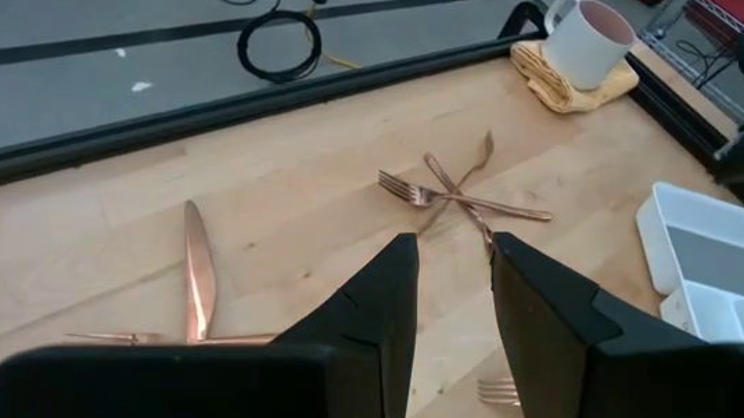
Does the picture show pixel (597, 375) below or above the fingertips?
Below.
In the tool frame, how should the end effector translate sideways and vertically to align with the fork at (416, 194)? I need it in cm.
0.5 cm left, 11.4 cm down.
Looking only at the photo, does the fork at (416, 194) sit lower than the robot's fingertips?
No.
